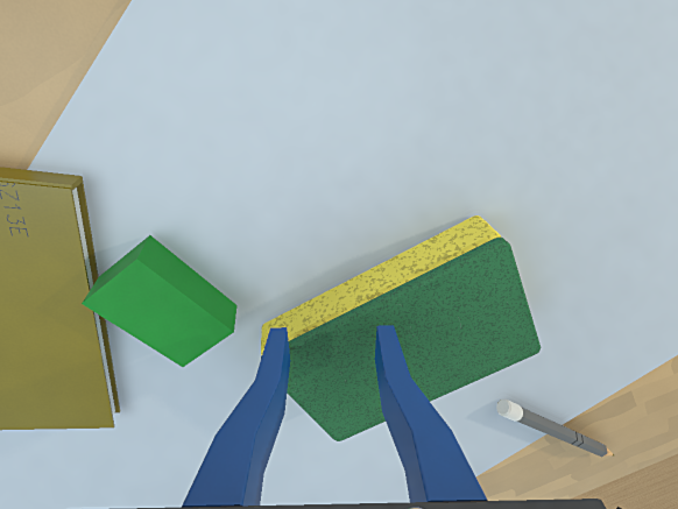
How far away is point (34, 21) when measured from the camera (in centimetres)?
10.8

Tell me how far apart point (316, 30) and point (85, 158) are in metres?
0.088

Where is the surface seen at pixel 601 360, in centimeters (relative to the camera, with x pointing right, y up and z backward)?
(16.0, -6.5, -23.4)

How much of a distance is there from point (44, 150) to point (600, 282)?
0.815 feet

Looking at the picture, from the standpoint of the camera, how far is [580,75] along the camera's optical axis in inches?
5.46

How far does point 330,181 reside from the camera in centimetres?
14.5

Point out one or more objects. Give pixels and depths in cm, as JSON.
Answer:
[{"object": "pencil", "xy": [550, 428], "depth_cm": 24.9}, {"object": "block", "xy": [163, 303], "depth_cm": 14.2}, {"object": "sponge", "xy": [435, 319], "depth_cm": 15.7}]

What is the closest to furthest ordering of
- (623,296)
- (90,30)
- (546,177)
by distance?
(90,30) → (546,177) → (623,296)

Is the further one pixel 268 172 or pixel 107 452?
pixel 107 452

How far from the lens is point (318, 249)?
161mm

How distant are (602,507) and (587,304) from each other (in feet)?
0.464

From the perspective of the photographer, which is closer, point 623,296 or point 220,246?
point 220,246

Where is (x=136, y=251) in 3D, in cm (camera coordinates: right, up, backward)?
(-7.5, 0.1, -14.0)

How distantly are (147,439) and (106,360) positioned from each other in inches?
2.54

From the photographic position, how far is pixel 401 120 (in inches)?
5.40

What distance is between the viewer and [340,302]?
0.526ft

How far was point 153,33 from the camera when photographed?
0.112m

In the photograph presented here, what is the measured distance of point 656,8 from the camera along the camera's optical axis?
13.1 cm
